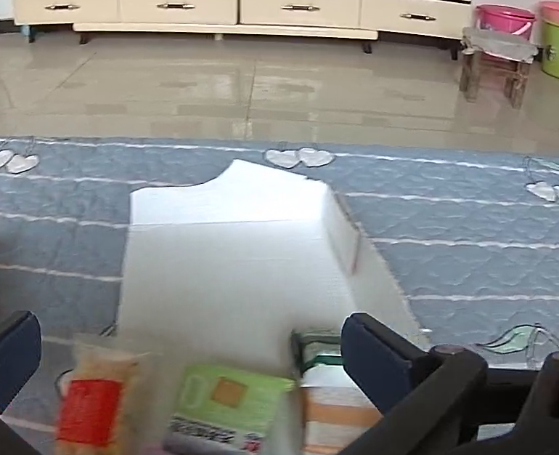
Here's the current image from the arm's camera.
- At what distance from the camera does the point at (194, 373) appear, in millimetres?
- 275 millimetres.
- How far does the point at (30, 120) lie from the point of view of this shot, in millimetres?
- 1719 millimetres.
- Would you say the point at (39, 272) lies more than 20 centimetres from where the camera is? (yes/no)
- Yes.
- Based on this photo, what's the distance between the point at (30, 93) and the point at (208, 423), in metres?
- 1.993 metres.
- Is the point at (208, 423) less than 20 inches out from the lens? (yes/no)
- Yes.
